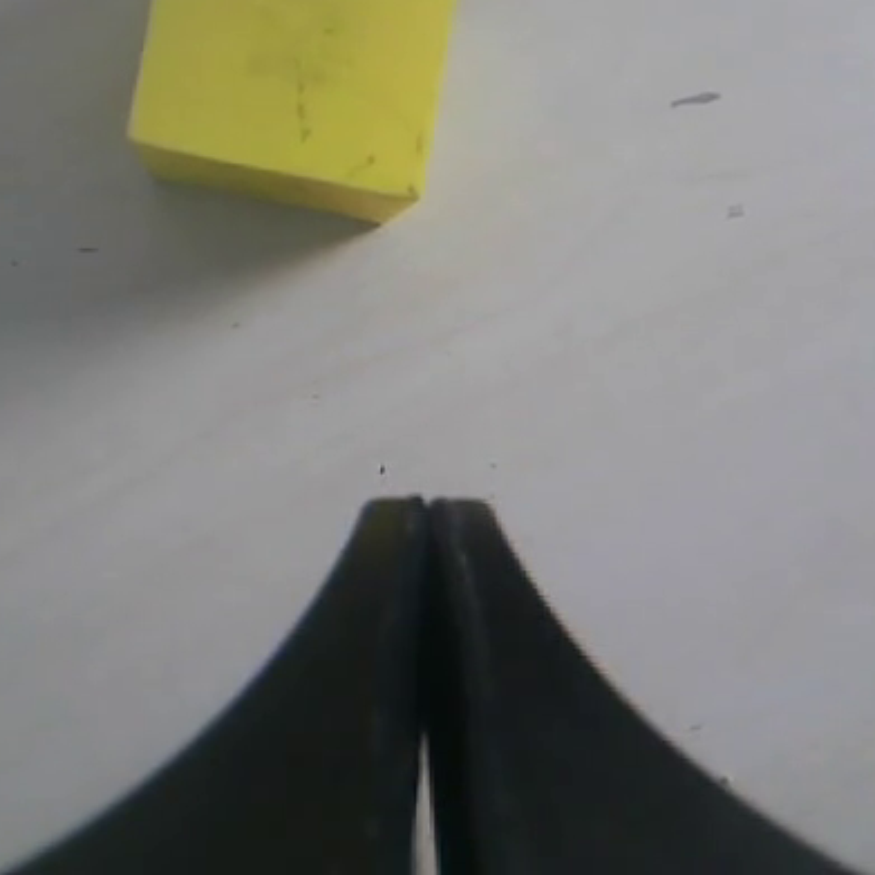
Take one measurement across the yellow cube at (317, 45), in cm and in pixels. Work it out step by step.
Real span ≈ 6.1 cm
Endpoints: (150, 10), (443, 72)
Span in the image = √((443 − 150)² + (72 − 10)²) = 299 px
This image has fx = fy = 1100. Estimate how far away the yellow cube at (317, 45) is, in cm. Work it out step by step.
Distance = focal length × real span ÷ span in the image = 1100 × 6.1 ÷ 299 = 22.4 cm
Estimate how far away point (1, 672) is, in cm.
27.1
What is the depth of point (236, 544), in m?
0.280
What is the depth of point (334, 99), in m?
0.227
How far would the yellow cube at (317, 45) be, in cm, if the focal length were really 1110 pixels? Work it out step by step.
Distance = focal length × real span ÷ span in the image = 1110 × 6.1 ÷ 299 = 22.6 cm
